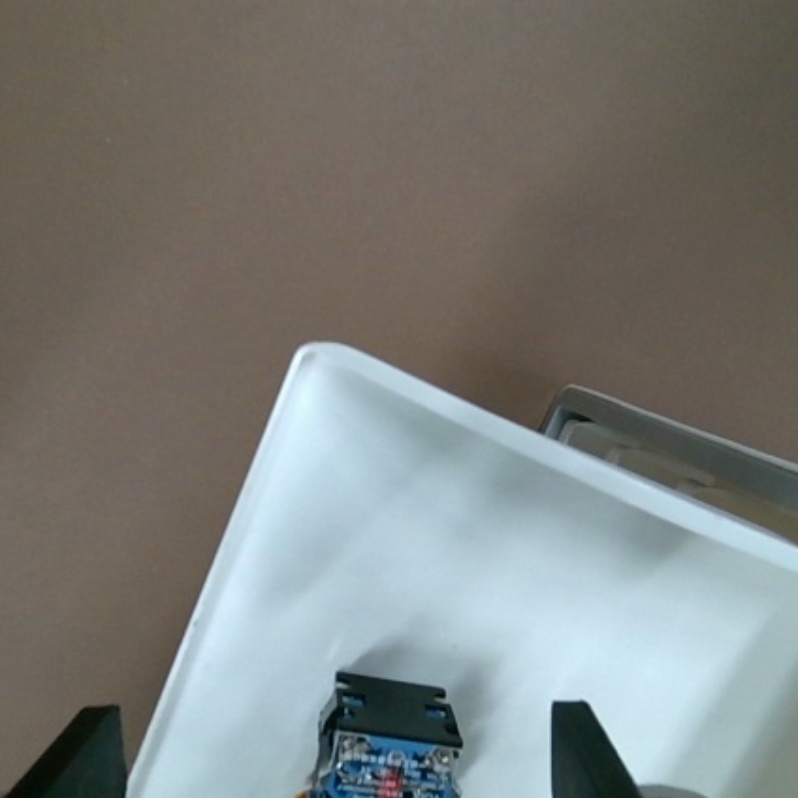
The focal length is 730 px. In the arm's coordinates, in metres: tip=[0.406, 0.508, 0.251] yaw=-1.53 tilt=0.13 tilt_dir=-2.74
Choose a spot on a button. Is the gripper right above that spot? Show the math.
Button: pixel (384, 776)
Going straight down, the gripper lands at: (337, 635)
Error right in the picture ≈ 0.011 m
Error up in the picture ≈ -0.028 m
Picture right, in the arm's axes = (cos(yaw), sin(yaw)) = (cos(-1.53), sin(-1.53)) = (0.041, -0.999)
Picture up, in the arm's axes = (-sin(yaw), cos(yaw)) = (0.999, 0.041)
Move = error right × picture right + error up × picture up = 0.011 × (0.041, -0.999) + (-0.028) × (0.999, 0.041) = (-0.028, -0.012) m
Goal = tip + move = (0.406, 0.508) + (-0.028, -0.012) = (0.378, 0.496) m
Length of the move = √((-0.028)² + (-0.012)²) = 0.030 m
Lined up (within 0.02 m)? 0.030 ≥ 0.02, so no
